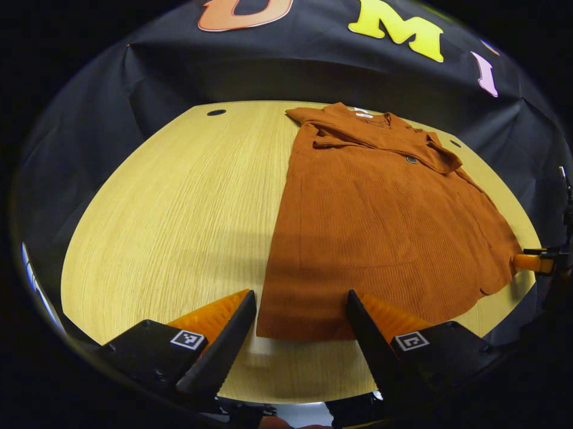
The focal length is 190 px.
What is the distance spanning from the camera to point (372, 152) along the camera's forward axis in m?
0.279

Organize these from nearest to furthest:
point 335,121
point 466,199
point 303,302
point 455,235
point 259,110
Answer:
point 303,302 → point 455,235 → point 466,199 → point 335,121 → point 259,110

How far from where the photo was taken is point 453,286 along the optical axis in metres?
0.128

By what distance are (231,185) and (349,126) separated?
275 mm

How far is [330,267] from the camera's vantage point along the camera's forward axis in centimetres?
15.4

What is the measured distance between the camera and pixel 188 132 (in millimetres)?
345

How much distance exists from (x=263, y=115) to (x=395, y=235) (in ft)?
1.309

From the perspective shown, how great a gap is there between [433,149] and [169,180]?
496 mm

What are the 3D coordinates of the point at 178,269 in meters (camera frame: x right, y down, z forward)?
(-0.102, 0.056, 0.151)

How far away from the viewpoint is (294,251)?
164mm

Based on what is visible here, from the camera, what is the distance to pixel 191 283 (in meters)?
0.143

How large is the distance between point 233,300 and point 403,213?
204mm

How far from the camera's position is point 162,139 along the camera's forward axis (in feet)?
1.095

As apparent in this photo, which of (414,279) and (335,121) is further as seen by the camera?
(335,121)

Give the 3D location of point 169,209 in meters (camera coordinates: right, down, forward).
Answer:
(-0.140, -0.008, 0.199)

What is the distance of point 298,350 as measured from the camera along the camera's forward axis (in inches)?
4.28

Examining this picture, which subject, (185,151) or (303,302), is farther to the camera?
(185,151)
